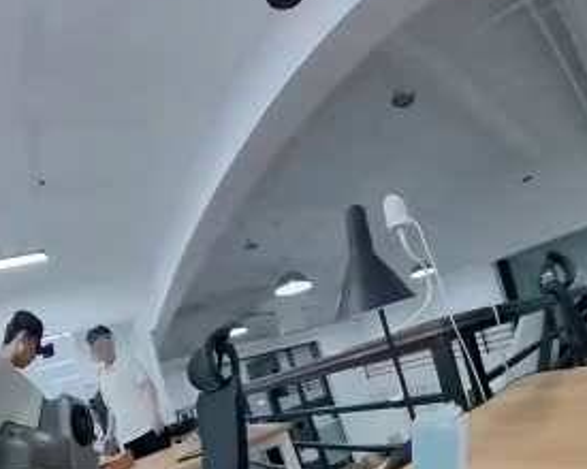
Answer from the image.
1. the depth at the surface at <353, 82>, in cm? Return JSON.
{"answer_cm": 302.2}
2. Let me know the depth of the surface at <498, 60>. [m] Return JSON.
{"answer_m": 2.785}
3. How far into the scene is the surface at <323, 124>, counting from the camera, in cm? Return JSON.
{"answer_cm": 348.4}
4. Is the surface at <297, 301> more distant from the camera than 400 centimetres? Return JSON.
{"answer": true}
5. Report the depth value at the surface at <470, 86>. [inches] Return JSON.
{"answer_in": 121.8}
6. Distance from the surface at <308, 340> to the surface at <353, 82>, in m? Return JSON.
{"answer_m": 3.628}
